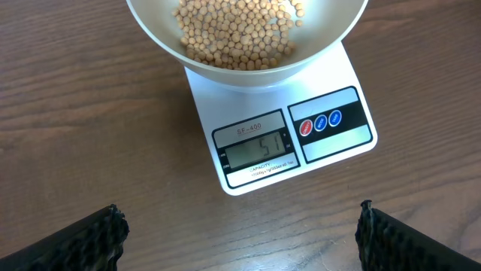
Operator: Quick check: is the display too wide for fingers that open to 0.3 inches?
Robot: Yes.
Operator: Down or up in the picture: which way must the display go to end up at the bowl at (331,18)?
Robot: Up.
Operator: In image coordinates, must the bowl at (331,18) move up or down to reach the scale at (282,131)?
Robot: Down.
